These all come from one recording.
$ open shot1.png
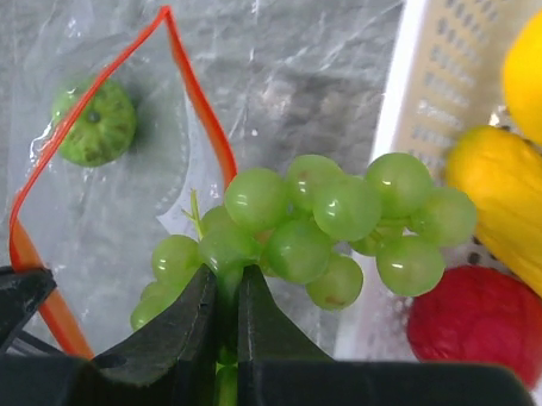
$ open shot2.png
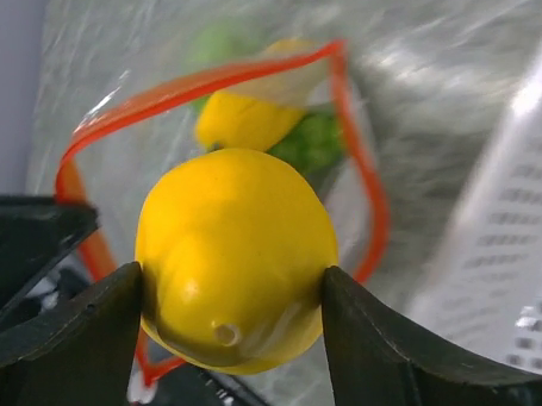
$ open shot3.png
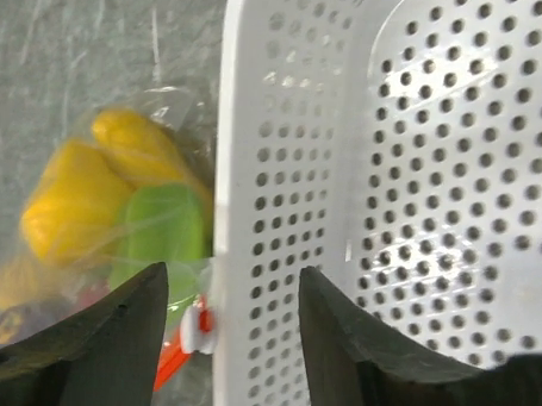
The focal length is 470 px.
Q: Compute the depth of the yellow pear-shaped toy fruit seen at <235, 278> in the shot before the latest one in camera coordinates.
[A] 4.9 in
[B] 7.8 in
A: [A]
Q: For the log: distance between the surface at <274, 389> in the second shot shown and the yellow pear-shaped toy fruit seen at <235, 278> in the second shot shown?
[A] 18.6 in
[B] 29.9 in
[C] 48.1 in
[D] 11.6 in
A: [D]
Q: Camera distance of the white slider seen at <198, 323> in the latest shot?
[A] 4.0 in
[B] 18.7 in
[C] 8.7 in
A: [C]
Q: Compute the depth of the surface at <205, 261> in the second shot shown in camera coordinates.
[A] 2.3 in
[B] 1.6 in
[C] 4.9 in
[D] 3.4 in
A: [C]
